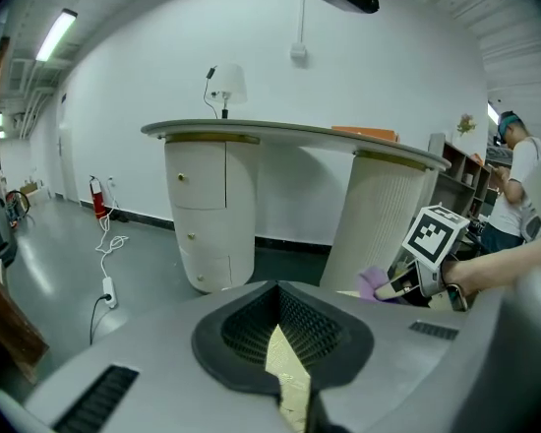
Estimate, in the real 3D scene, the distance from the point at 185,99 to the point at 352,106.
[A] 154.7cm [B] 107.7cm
[B]
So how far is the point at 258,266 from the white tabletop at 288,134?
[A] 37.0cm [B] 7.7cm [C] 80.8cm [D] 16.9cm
[C]
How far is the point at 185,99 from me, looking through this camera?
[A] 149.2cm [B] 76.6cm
[B]
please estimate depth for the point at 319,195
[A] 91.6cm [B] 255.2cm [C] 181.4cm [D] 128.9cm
[A]
